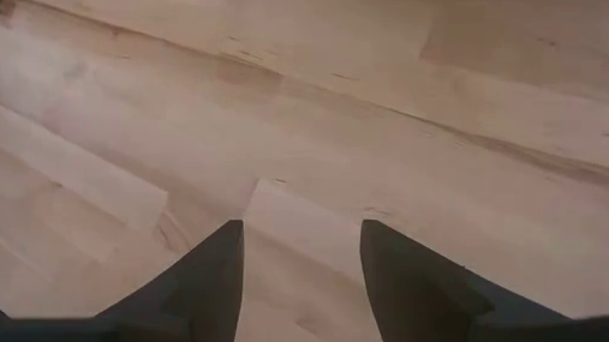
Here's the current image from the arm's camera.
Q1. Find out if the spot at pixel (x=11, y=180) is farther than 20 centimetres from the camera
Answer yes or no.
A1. yes

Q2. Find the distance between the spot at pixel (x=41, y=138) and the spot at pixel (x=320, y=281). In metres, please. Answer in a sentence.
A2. The Euclidean distance from the spot at pixel (x=41, y=138) to the spot at pixel (x=320, y=281) measures 0.355 metres.

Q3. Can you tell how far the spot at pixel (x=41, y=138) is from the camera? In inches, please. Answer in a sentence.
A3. Along the camera's viewing axis, the spot at pixel (x=41, y=138) is 16.5 inches out.

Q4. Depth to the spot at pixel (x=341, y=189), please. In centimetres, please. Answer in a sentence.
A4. Measured from the camera, the spot at pixel (x=341, y=189) is 31.3 centimetres away.

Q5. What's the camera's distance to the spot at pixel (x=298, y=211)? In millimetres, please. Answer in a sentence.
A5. The estimated depth of the spot at pixel (x=298, y=211) from the camera is 320 millimetres.

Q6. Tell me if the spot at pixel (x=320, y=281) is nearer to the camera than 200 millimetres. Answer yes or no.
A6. no

